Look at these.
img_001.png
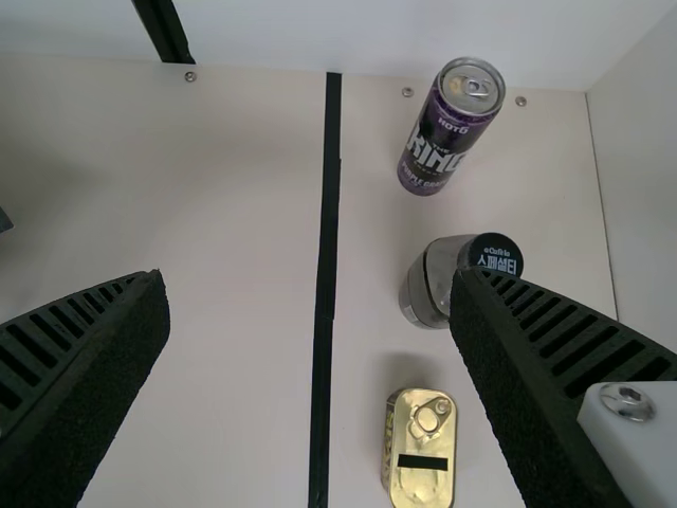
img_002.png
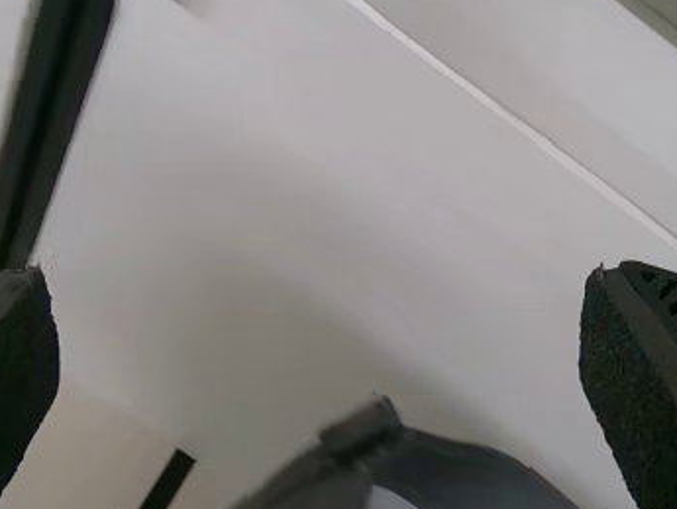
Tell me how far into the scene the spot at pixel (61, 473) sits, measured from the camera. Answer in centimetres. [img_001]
About 6.8cm.
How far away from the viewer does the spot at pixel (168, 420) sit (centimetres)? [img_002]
About 58.6cm.
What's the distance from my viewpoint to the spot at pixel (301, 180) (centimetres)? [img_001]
About 45.6cm.
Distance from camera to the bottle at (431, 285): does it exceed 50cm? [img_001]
Nope.
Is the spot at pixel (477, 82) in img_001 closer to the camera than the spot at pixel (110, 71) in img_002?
Yep.
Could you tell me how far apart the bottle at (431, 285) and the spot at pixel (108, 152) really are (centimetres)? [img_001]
About 37.6cm.
